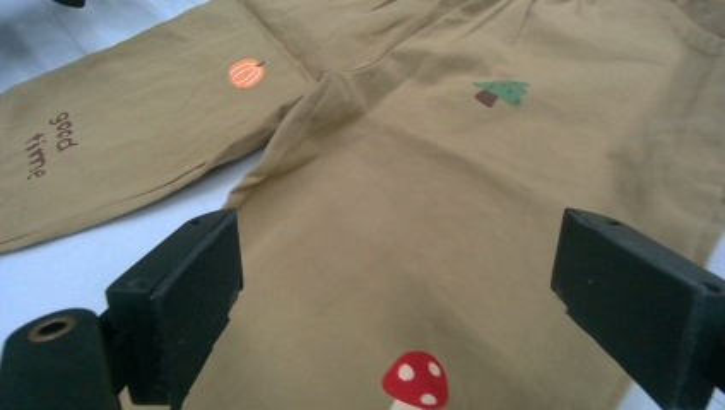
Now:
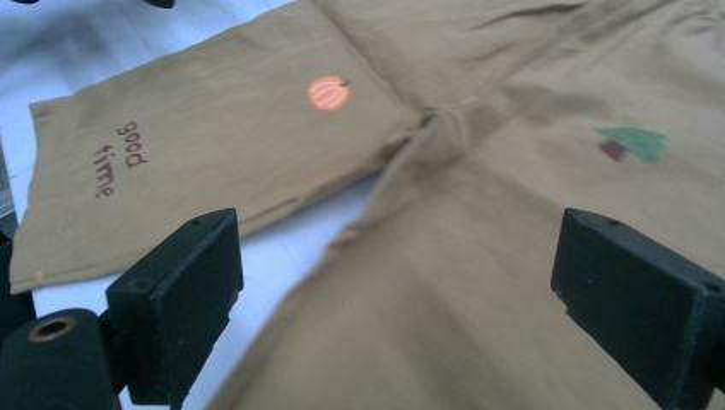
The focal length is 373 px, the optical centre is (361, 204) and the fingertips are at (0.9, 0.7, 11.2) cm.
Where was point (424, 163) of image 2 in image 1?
[317, 116]
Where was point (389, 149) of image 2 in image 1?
[286, 109]
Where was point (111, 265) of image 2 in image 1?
[42, 233]
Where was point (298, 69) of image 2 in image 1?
[220, 55]
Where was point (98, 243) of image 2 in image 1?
[30, 217]
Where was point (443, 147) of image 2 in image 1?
[335, 104]
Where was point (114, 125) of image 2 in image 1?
[46, 117]
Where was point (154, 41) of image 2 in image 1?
[82, 42]
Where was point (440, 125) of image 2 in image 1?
[327, 83]
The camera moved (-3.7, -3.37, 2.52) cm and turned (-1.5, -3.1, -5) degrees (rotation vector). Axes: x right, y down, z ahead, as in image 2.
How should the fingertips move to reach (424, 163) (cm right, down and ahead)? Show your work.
In image 1: (317, 116)
Lens distortion: small
Corrected for the turn = (317, 116) rotated by (1.5, 3.1, 5) degrees = (345, 103)
Disparity in x = 345 - 424 = -79 px
Pixels from centre = 345 - 361 = -16 px
Depth = (focal length * move right - pixels from centre * move ahead) / disparity = (373 * (-3.7) - (-16) * 2.52) / (-79) = (-1380.1 - (-40.32)) / (-79) = -1339.78 / (-79) = 17.0 cm
Right of the camera = (x - centre x) * depth / focal length = (424 - 361) * 17.0 / 373 = 2.9 cm
Down from the camera = (y - centre y) * depth / focal length = (163 - 204) * 17.0 / 373 = -1.9 cm
From the fingertips = (right, down, depth) - fingertips = (2.9, -1.9, 17.0) - (0.9, 0.7, 11.2) = (2.0, -2.6, 5.8) cm
Would the fingertips close on that exact spot? no
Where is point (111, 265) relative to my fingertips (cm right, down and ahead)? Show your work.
In image 1: (42, 233)
Lens distortion: small
Corrected for the turn = (42, 233) rotated by (1.5, 3.1, 5) degrees = (75, 196)
Disparity in y = 196 - 265 = -69 px
Pixels from centre = 196 - 204 = -8 px
Depth = (focal length * move down - pixels from centre * move ahead) / disparity = (373 * (-3.37) - (-8) * 2.52) / (-69) = (-1257.01 - (-20.16)) / (-69) = -1236.85 / (-69) = 17.9 cm
Right of the camera = (x - centre x) * depth / focal length = (111 - 361) * 17.9 / 373 = -12.0 cm
Down from the camera = (y - centre y) * depth / focal length = (265 - 204) * 17.9 / 373 = 2.9 cm
From the fingertips = (right, down, depth) - fingertips = (-12.0, 2.9, 17.9) - (0.9, 0.7, 11.2) = (-12.9, 2.2, 6.7) cm
Would the fingertips close on that exact spot? no
